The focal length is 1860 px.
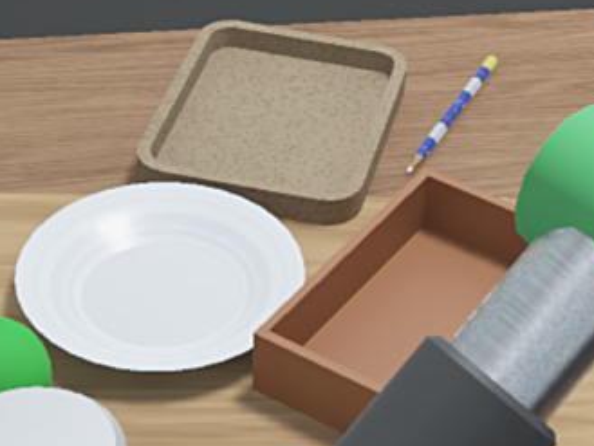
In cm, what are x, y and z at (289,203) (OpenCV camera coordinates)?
(-0.4, -1.1, 100.8)

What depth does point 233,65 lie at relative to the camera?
1.123 metres

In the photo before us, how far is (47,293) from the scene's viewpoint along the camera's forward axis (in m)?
0.945

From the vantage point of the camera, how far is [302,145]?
106.3cm

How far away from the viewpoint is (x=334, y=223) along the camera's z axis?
1.012 meters

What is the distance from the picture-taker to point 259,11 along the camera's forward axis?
2278 mm

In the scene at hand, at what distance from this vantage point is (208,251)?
987 mm

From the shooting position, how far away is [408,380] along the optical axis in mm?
585

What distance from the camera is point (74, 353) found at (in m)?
0.902

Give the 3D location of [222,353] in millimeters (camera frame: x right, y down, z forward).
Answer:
(-36, 63, 906)

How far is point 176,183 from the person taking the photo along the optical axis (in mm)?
1007
